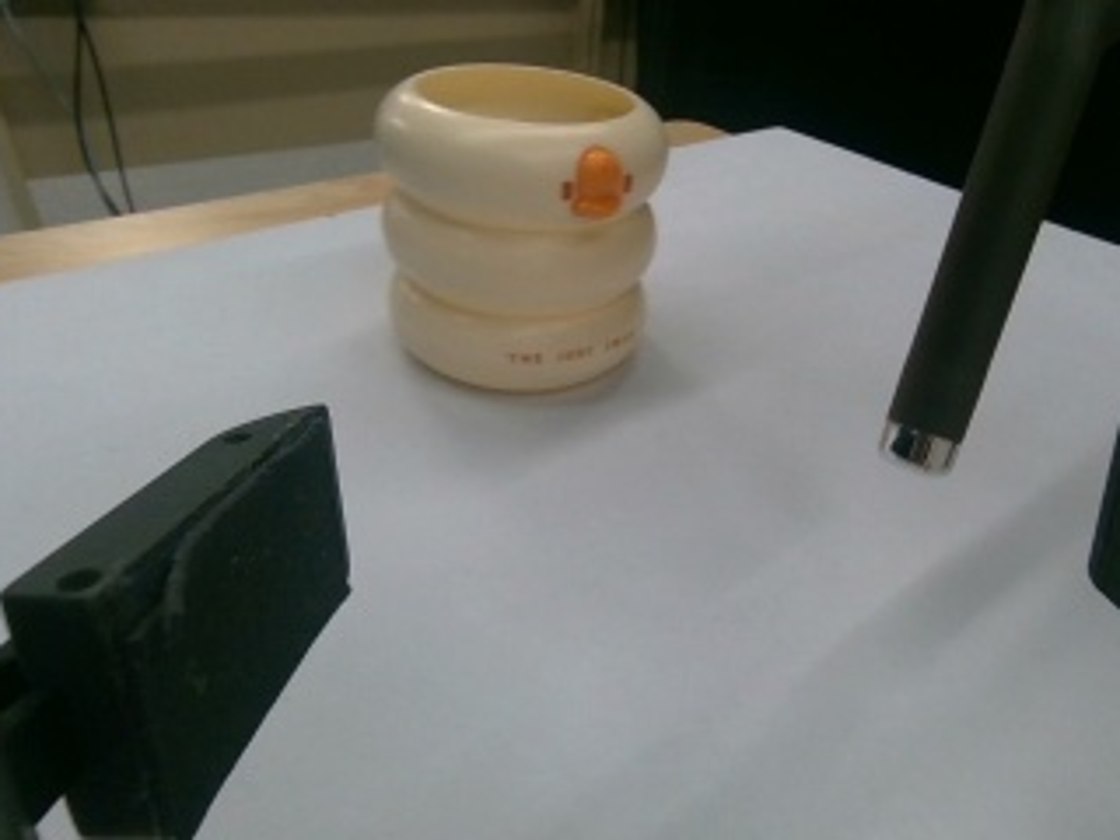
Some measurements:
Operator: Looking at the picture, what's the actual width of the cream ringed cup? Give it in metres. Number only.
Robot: 0.097
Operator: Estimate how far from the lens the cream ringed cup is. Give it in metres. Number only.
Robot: 0.249
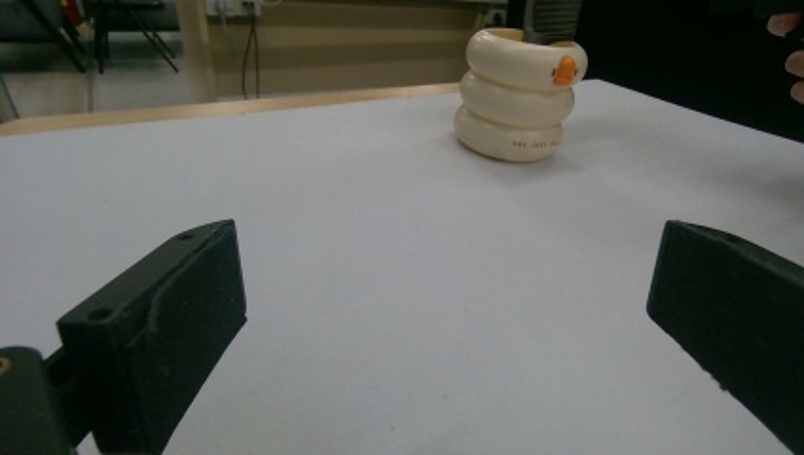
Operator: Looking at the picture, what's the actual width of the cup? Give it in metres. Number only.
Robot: 0.096
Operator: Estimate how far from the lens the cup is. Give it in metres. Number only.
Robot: 0.337
